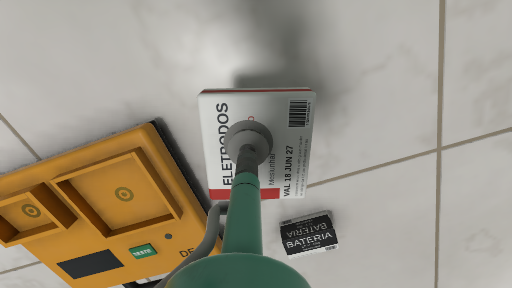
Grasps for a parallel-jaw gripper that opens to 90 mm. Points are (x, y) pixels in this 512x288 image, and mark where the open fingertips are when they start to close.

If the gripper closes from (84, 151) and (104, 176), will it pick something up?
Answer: Yes

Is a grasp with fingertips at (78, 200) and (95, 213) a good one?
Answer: No

